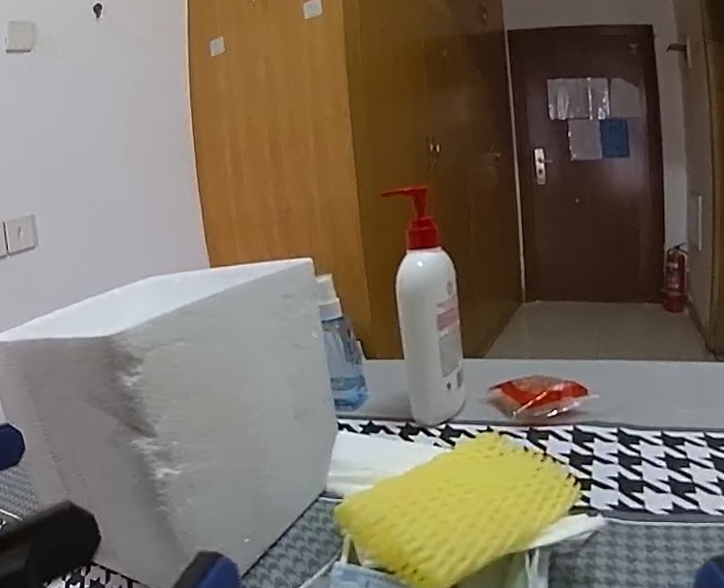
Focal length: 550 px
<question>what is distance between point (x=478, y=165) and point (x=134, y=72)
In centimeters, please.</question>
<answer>about 189.0 cm</answer>
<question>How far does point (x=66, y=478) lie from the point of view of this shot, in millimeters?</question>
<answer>about 291 mm</answer>
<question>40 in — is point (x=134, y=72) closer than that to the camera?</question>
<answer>no</answer>
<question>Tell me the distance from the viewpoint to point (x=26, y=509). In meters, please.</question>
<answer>about 0.409 m</answer>
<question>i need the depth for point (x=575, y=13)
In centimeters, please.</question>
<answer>about 336.0 cm</answer>
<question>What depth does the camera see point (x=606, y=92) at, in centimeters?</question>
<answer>about 339.6 cm</answer>
